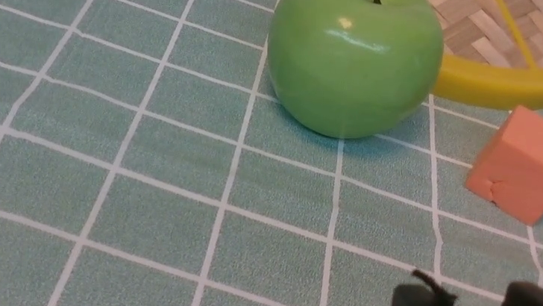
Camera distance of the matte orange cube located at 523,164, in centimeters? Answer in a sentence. Relative to the camera, the matte orange cube located at 523,164 sits at a depth of 31.8 centimeters.
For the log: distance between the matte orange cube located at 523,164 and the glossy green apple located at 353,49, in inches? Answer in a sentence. The actual distance between the matte orange cube located at 523,164 and the glossy green apple located at 353,49 is close to 3.8 inches.
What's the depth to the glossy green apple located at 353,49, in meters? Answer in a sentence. The glossy green apple located at 353,49 has a depth from the camera of 0.290 meters.
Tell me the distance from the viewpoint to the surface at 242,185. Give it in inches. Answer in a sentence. The surface at 242,185 has a depth from the camera of 11.5 inches.
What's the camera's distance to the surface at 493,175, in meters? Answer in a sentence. The surface at 493,175 appears at a camera distance of 0.329 meters.
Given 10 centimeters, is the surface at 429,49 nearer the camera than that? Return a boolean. False
